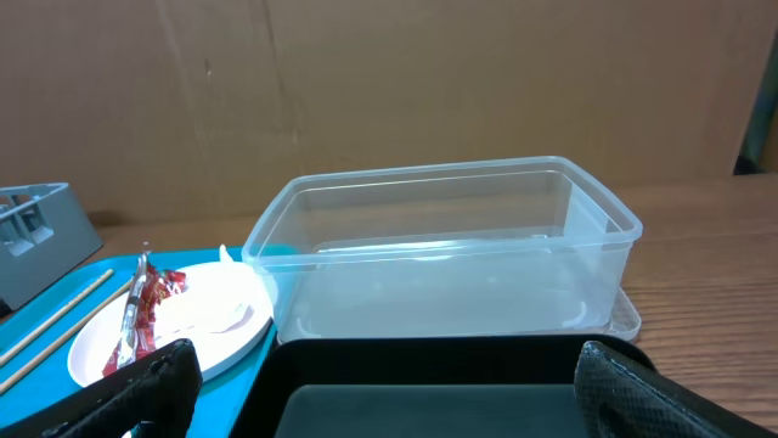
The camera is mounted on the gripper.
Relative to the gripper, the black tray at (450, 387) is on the right.
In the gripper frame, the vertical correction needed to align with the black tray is 17.4 cm down.
